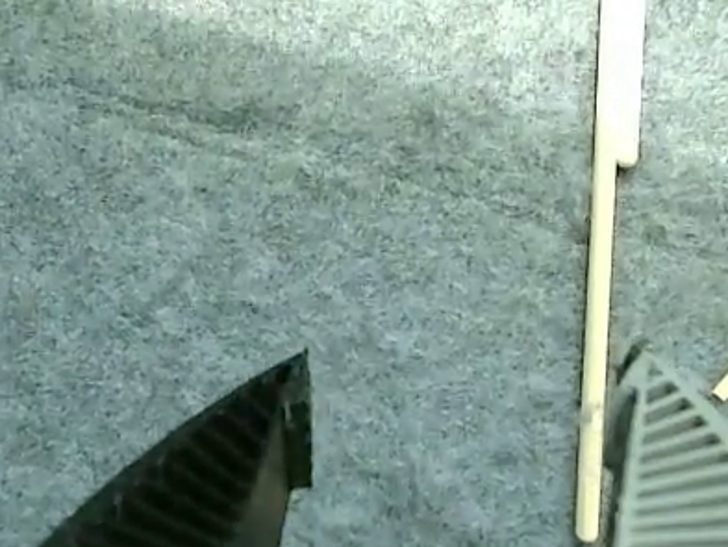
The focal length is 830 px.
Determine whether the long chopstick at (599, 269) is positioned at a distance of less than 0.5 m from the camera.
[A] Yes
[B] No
A

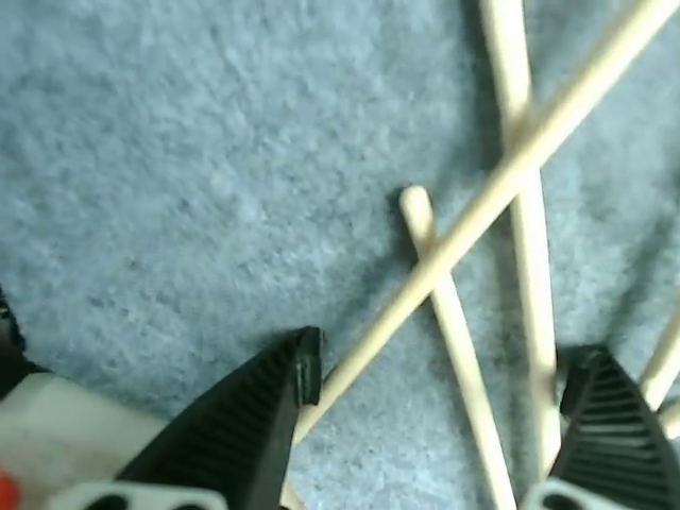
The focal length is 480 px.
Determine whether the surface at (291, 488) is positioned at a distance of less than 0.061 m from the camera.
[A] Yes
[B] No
B

